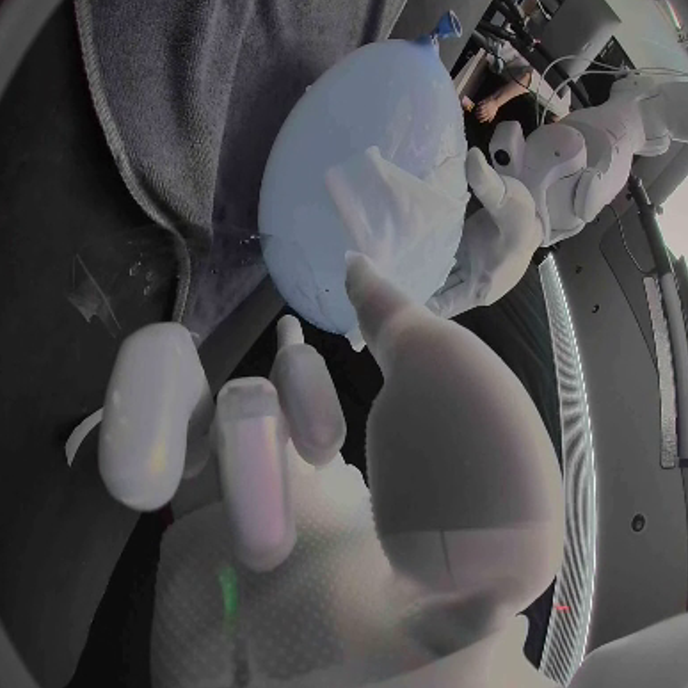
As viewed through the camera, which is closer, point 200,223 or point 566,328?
point 200,223

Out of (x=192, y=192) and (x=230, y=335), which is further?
(x=230, y=335)

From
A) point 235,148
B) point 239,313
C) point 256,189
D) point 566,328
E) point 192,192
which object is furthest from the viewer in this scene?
point 566,328

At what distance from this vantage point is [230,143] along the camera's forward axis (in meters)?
0.127

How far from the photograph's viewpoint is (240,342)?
324 millimetres

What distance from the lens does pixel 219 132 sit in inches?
3.92

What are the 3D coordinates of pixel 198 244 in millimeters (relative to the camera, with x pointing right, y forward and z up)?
(-92, 132, 51)

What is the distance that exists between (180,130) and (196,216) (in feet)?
0.132

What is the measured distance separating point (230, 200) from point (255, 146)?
0.037 m

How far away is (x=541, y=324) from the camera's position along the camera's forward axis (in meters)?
1.614

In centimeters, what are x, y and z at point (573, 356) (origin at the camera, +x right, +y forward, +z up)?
(175.8, 132.1, -5.0)

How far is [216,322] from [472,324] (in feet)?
4.171

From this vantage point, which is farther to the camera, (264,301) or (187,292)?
(264,301)

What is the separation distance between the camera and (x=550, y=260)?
1.967 meters

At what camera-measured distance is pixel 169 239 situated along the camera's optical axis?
0.415 ft

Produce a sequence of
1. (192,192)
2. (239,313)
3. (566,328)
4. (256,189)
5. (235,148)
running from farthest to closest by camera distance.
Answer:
(566,328) → (239,313) → (256,189) → (235,148) → (192,192)

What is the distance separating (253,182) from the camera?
17.2 cm

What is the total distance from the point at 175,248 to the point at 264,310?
212mm

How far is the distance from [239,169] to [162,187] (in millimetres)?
75

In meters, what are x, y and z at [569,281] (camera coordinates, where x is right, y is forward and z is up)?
(2.091, 1.601, 0.504)

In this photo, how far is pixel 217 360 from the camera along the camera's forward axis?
0.281 meters

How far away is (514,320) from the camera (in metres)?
1.428

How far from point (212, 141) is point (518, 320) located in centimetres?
189.1
